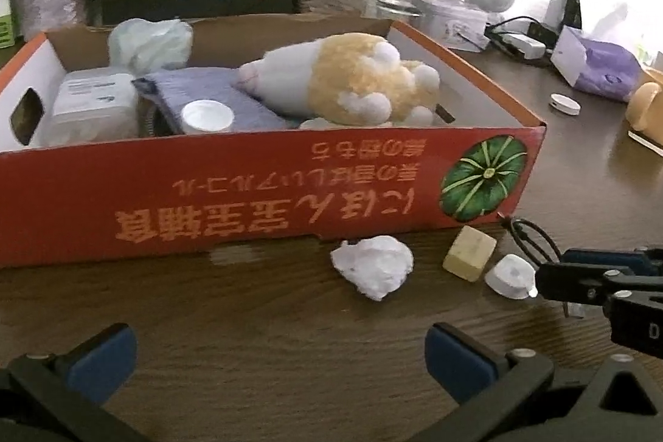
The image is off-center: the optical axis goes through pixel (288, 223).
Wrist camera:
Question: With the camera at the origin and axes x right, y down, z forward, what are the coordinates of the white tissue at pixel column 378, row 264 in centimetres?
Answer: (4.6, 2.3, 21.1)

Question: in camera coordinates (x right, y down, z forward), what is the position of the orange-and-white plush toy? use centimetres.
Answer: (3.9, -8.0, 25.6)

